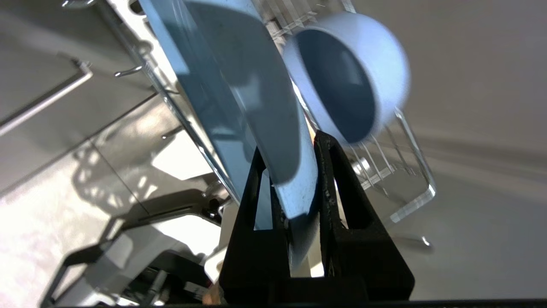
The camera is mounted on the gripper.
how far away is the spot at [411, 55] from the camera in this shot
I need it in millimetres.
Approximately 364 millimetres.
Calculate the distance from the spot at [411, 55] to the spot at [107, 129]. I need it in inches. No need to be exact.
Roughly 31 inches.
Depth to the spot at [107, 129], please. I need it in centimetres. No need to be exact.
The depth is 78 centimetres.
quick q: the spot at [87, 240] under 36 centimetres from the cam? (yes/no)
no
